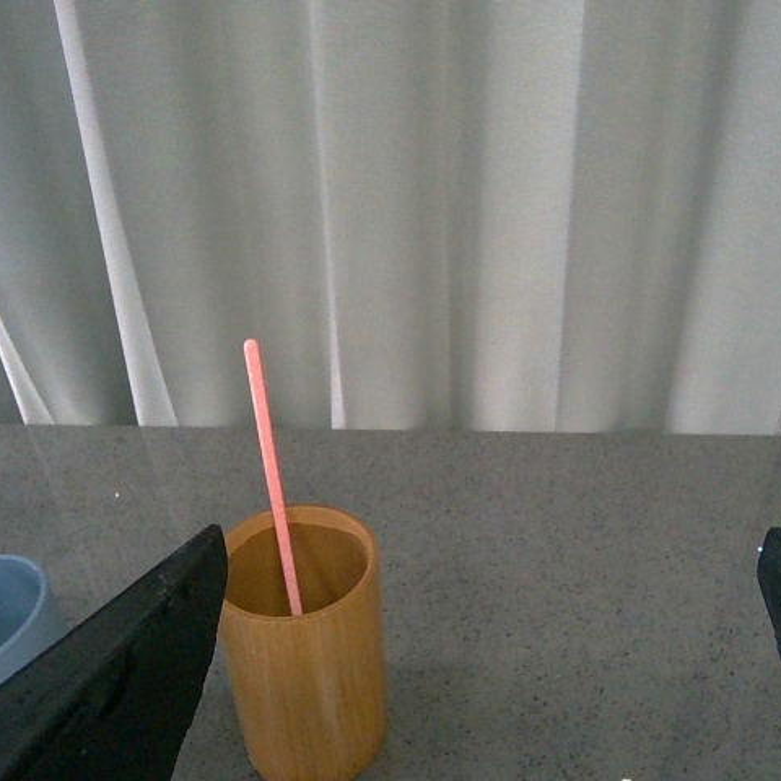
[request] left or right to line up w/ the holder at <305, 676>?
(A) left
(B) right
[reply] A
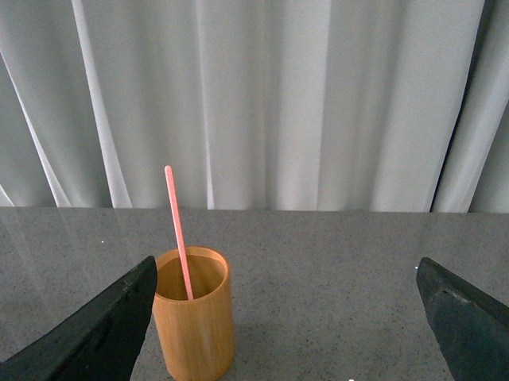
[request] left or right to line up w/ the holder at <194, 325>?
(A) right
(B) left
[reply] B
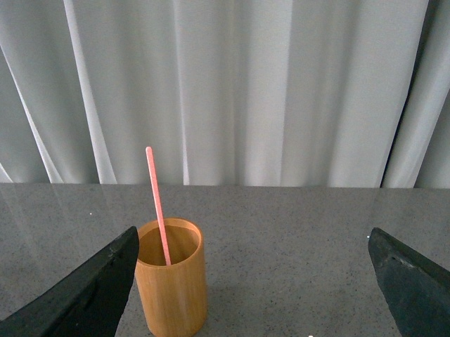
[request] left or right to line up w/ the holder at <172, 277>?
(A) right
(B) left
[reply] B
